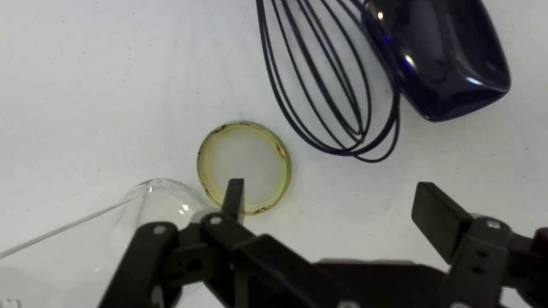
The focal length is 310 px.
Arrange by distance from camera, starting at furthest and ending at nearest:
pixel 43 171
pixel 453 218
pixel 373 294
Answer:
pixel 43 171 > pixel 453 218 > pixel 373 294

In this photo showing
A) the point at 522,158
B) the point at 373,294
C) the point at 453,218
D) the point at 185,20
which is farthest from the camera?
the point at 185,20

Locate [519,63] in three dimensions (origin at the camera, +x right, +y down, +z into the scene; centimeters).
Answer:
(13.2, -4.9, 16.9)

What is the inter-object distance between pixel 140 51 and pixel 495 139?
23.5 cm

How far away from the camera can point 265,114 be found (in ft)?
0.692

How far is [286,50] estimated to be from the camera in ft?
0.649

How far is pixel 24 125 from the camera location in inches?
10.42

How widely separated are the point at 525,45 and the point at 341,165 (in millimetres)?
117

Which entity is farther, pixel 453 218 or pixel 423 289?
pixel 453 218

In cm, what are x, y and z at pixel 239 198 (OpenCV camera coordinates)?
(-1.5, 1.8, 13.3)

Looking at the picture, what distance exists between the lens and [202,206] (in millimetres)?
237

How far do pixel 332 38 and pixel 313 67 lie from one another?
0.020m

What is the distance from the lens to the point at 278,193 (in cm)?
21.8

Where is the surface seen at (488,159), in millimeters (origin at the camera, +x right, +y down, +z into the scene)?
(125, 2, 184)

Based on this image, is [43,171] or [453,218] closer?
[453,218]

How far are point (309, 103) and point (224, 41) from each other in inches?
2.75

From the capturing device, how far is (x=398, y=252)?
210mm

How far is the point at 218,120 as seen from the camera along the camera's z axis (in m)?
0.220

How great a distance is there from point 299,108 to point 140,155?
12.9 cm

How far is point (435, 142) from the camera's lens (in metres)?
0.189

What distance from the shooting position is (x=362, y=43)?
186mm

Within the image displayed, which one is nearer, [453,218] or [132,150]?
[453,218]

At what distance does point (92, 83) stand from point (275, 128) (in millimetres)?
147
